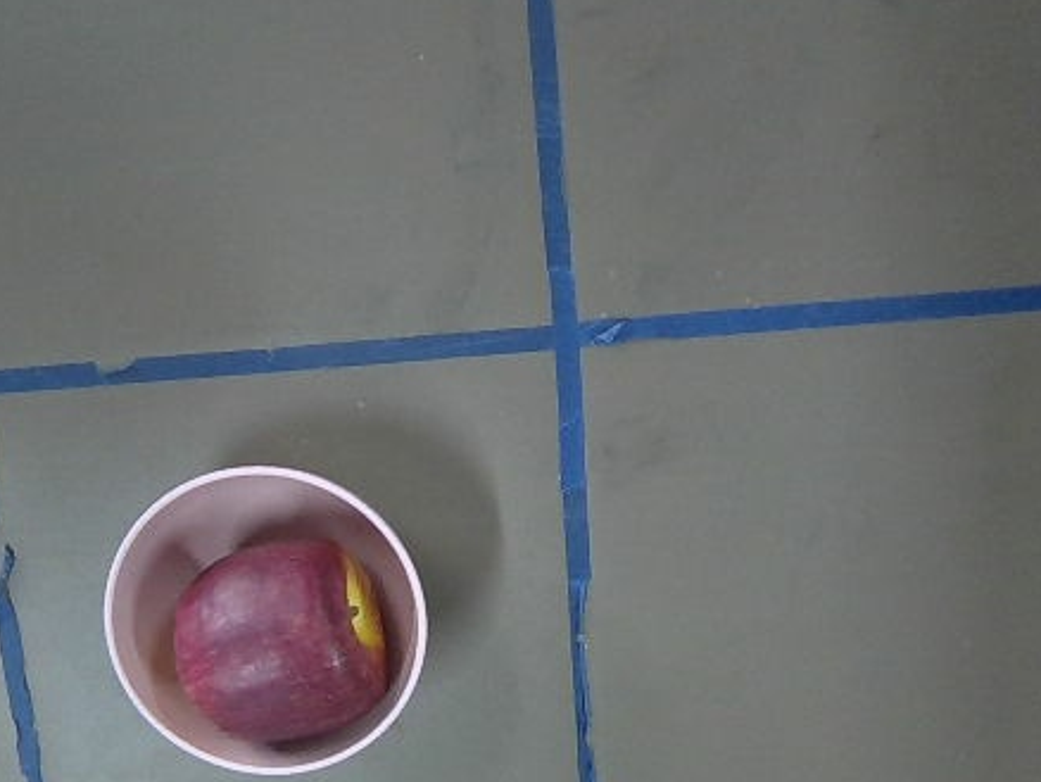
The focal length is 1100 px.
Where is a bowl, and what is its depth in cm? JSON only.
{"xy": [229, 509], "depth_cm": 44.4}
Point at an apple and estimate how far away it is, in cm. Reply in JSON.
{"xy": [276, 623], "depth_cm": 40.2}
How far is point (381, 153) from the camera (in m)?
0.42
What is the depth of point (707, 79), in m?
0.41
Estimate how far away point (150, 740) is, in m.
0.48
